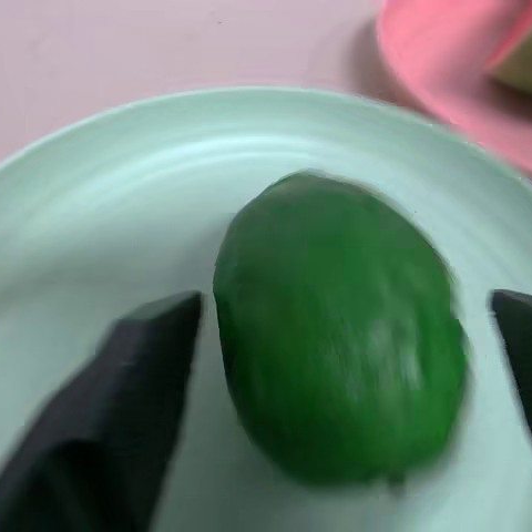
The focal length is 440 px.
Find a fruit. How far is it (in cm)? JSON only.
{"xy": [337, 339], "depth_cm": 7.8}
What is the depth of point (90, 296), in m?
0.139
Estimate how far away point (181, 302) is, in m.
0.095
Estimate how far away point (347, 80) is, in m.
0.215
